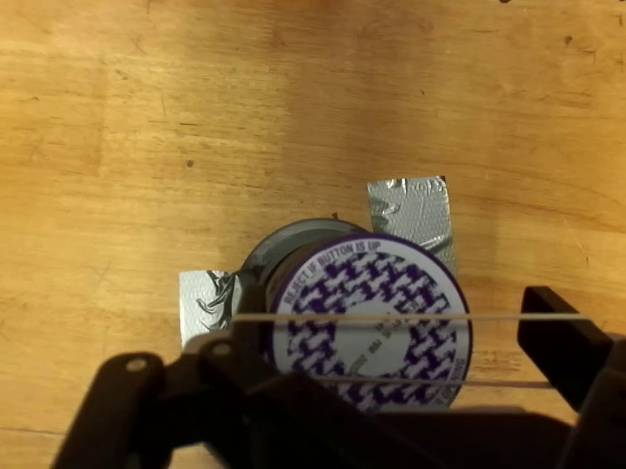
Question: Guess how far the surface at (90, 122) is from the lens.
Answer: 283 millimetres, roughly.

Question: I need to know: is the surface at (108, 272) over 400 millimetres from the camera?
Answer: Nope.

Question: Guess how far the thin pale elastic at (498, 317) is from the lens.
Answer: 284 millimetres or so.

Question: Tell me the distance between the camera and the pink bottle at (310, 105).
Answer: The camera can't see the pink bottle from here.

